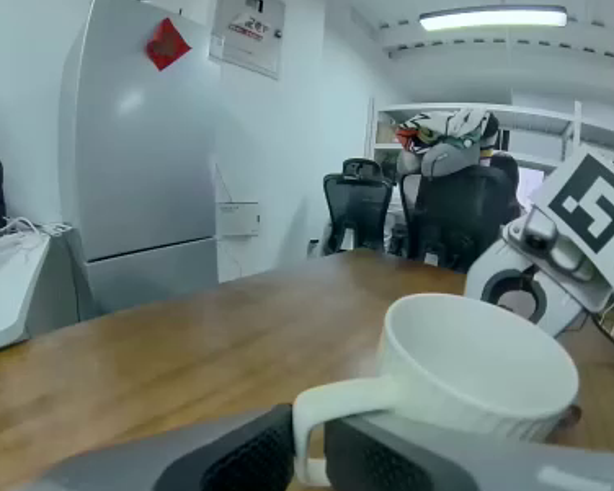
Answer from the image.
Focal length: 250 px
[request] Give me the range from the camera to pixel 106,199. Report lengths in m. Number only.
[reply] 0.642
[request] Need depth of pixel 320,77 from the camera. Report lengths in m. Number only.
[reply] 1.749
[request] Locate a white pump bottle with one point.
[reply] not in the image
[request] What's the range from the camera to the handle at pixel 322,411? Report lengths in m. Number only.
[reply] 0.085
